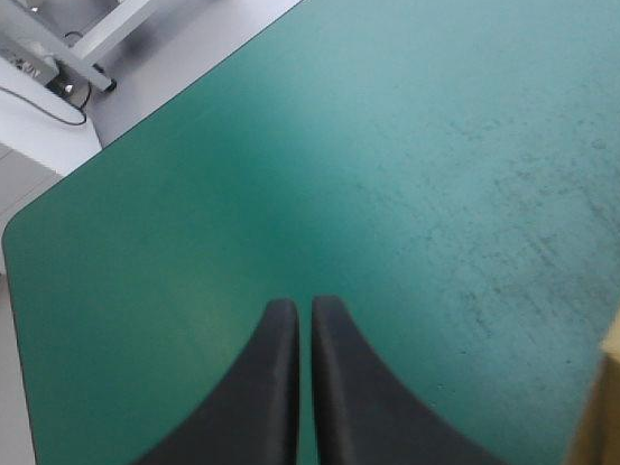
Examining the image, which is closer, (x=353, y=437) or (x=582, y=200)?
(x=353, y=437)

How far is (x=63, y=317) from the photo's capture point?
598mm

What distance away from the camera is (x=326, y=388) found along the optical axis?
87 mm

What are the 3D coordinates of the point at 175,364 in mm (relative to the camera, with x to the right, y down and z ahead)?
(-124, 121, 519)

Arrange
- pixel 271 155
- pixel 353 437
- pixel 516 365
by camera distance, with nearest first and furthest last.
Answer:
pixel 353 437, pixel 516 365, pixel 271 155

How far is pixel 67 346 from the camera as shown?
1.904ft

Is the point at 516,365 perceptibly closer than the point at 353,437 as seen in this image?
No

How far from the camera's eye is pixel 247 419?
0.07 meters

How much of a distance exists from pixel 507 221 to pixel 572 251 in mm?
50

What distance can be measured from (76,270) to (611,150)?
53.2 centimetres

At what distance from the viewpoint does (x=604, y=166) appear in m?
0.42

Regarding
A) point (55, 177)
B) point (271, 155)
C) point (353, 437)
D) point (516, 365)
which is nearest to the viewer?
point (353, 437)

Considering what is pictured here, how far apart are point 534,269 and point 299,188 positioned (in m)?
0.22

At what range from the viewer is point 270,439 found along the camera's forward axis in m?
0.07

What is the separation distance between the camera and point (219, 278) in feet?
1.75

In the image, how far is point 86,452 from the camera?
52.5 centimetres

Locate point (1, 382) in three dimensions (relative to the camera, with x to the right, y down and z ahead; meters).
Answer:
(-0.920, 0.447, 1.689)

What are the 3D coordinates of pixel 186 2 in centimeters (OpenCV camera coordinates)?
(-44.1, -82.4, 193.3)

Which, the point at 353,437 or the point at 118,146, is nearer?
the point at 353,437

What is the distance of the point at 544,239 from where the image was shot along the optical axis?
0.42m

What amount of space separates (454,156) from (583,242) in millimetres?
122

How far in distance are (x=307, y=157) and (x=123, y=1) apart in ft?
5.14

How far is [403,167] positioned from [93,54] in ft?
5.31
